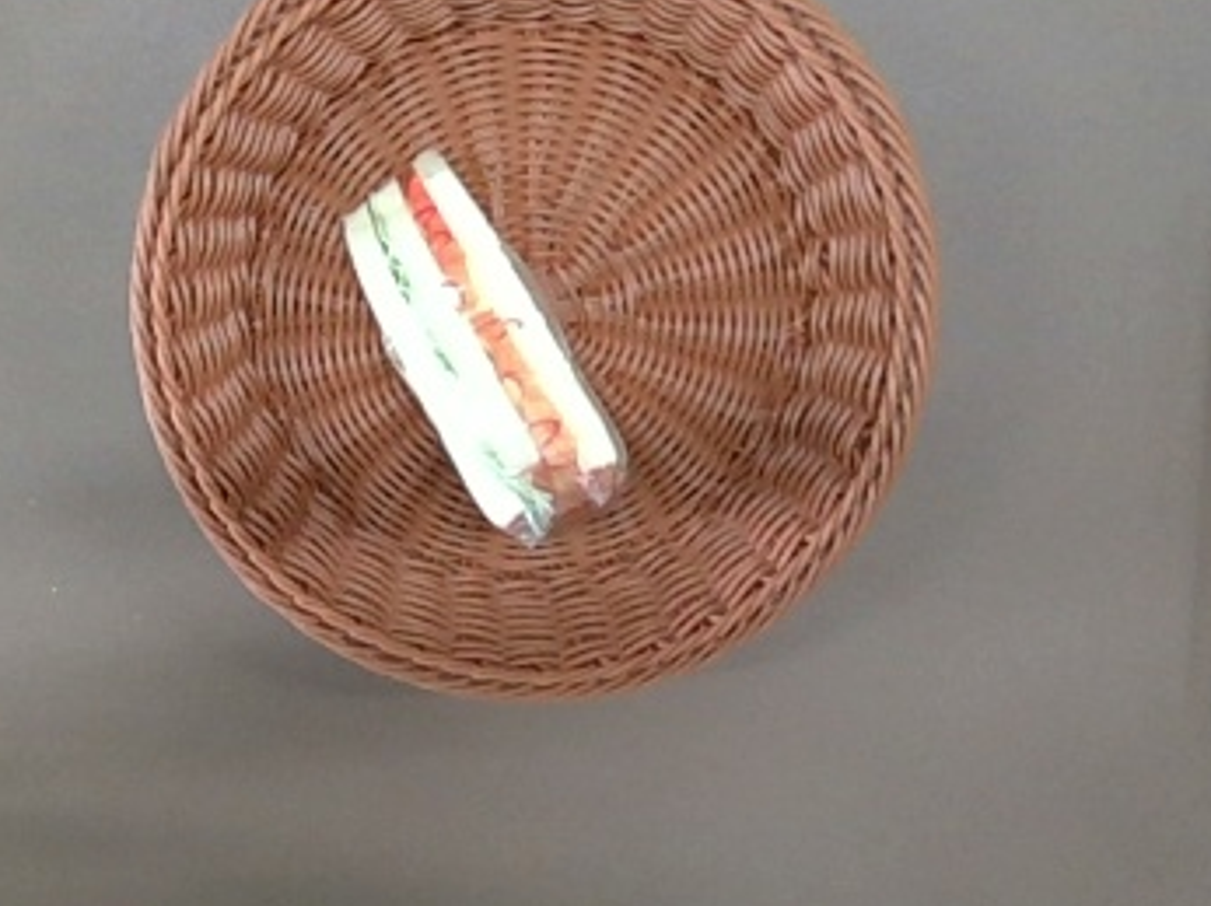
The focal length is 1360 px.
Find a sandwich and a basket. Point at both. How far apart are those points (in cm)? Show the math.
Sandwich: at (484, 351), depth ≈ 45.7 cm
Basket: at (775, 57), depth ≈ 48.7 cm
Gap across the image ≈ 15.1 cm
Depth gap = 48.7 - 45.7 = 3.0 cm
Straight-line distance = sqrt(gap across the image^2 + depth gap^2) = sqrt(15.1^2 + 3.0^2) = 15.4 cm
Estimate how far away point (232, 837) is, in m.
0.61
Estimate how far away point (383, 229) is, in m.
0.50
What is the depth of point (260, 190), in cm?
52.0
